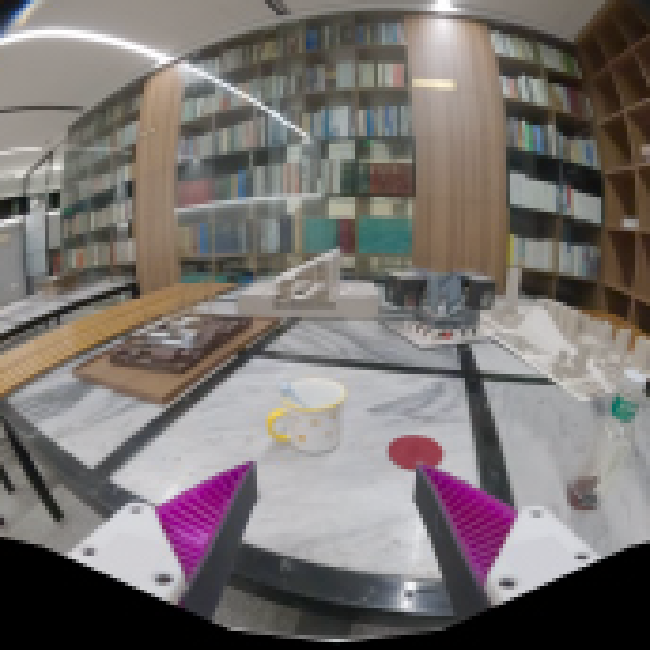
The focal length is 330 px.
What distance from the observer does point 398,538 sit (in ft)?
1.067

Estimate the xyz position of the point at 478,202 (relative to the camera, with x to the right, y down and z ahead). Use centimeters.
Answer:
(114.4, -94.7, 218.9)

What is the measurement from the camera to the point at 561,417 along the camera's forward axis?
53.1 centimetres

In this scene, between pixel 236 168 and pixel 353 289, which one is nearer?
pixel 353 289

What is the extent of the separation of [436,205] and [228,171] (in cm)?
181.5

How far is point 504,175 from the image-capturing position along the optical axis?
2.070 metres

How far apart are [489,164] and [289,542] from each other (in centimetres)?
264.5

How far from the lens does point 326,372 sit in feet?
2.587

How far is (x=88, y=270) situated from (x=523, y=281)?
16.510ft

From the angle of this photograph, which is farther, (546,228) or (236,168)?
(236,168)

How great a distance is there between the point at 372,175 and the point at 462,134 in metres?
0.816

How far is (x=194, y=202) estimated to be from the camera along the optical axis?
2.835m

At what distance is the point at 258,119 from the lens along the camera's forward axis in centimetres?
247.2

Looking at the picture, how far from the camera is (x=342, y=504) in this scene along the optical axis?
0.387m

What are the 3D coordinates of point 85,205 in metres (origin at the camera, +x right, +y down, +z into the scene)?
(-3.277, -1.671, 3.354)

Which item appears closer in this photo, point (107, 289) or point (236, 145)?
point (107, 289)

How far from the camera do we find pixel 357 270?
2.629m

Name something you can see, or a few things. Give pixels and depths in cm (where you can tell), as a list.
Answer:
- flat wooden tray (179, 349): 78.4 cm
- pale yellowish cup (304, 413): 46.8 cm
- clear glass vessel (606, 451)
- small red disc (410, 459)
- table tall bookshelves (311, 156): 247.0 cm
